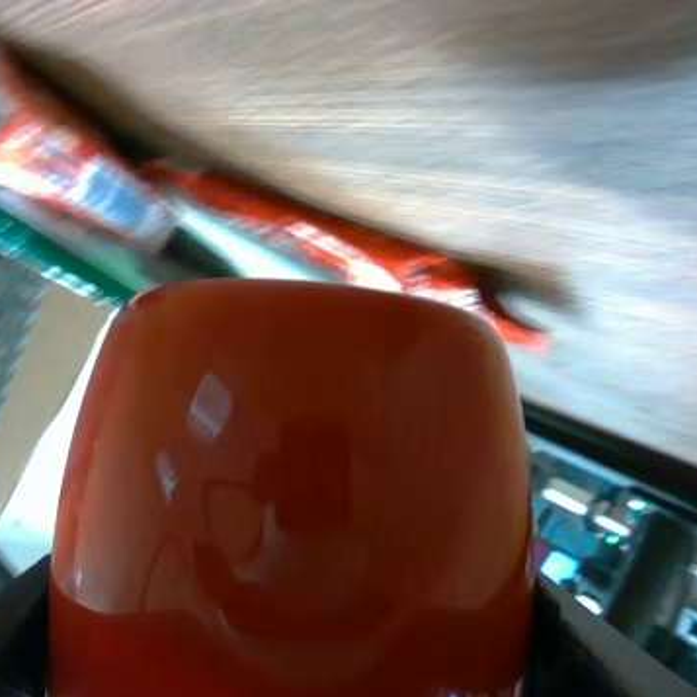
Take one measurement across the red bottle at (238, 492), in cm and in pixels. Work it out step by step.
Actual span ≈ 5.7 cm
Edges: (63, 492), (528, 492)
Span in the image = 528 − 63 = 465 px
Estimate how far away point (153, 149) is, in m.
0.223
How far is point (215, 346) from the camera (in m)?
0.073
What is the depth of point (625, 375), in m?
0.204
